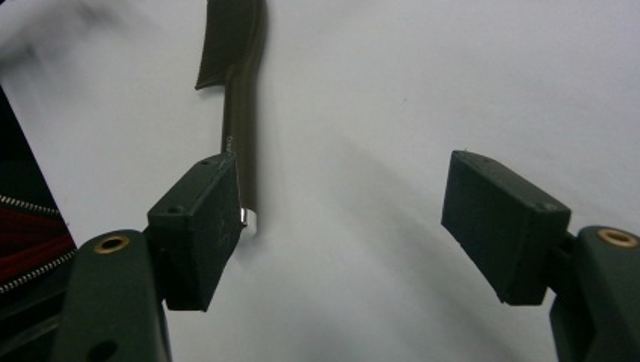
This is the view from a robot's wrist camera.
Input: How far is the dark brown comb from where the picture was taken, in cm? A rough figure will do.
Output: The depth is 22cm.
